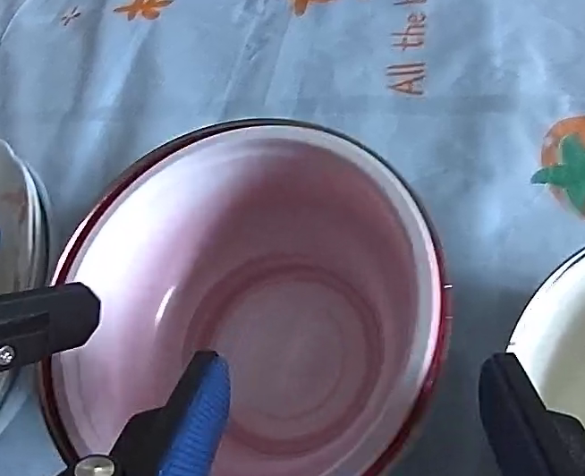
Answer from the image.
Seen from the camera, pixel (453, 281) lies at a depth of 0.19 m.
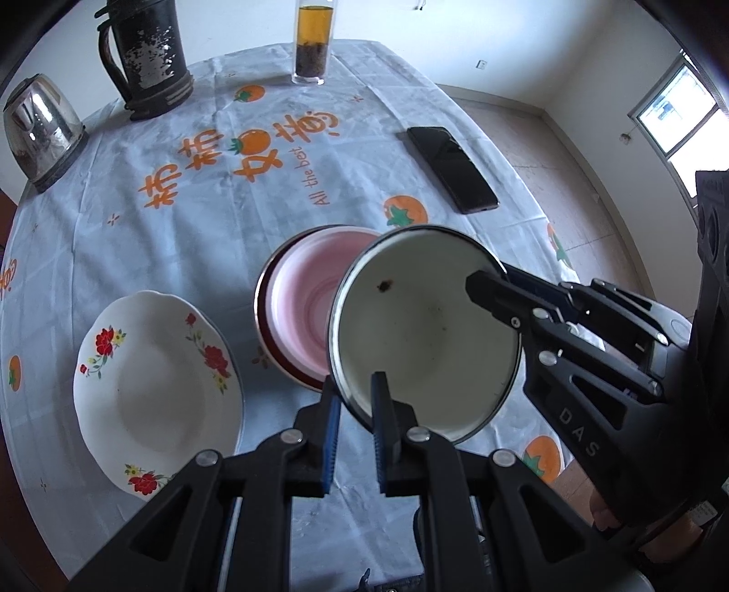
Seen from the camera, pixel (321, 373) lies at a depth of 0.18 m.
